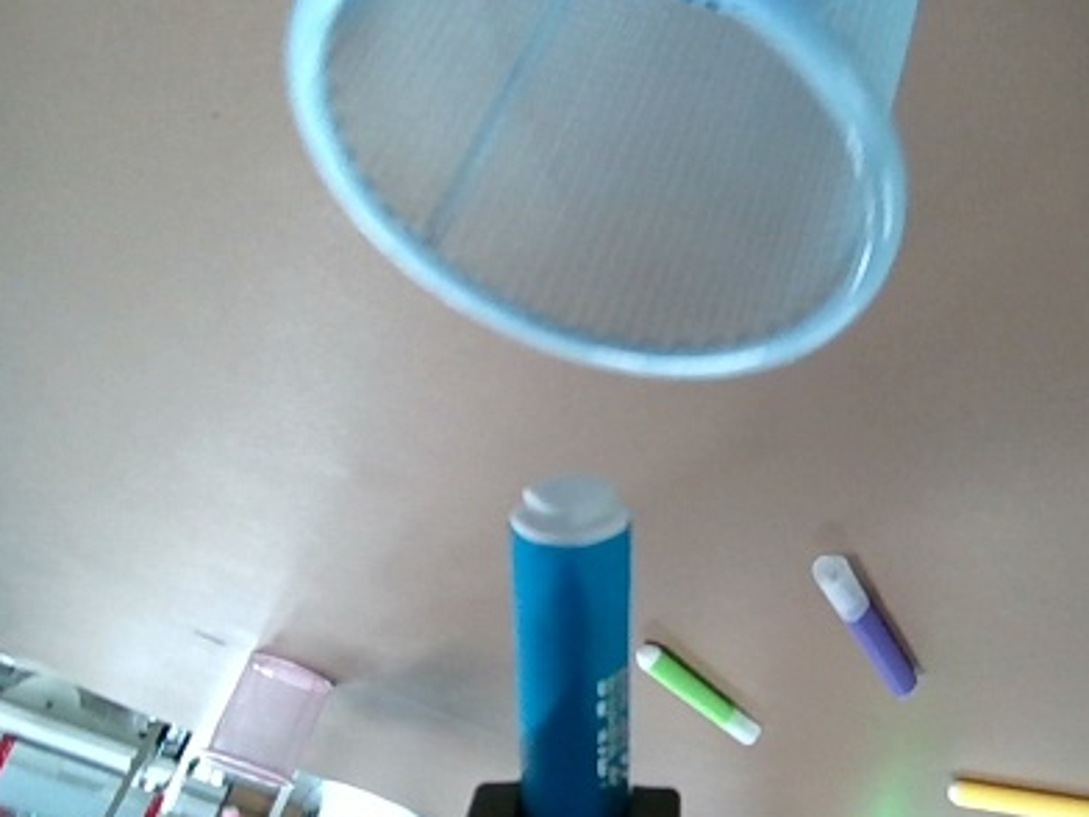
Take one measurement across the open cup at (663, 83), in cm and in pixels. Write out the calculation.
Actual span ≈ 8.6 cm
Opposite edges: (287, 83), (895, 83)
Apparent span = 895 - 287 = 608 px
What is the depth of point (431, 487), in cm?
52.2
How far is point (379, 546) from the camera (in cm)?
61.8
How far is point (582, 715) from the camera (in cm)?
13.7
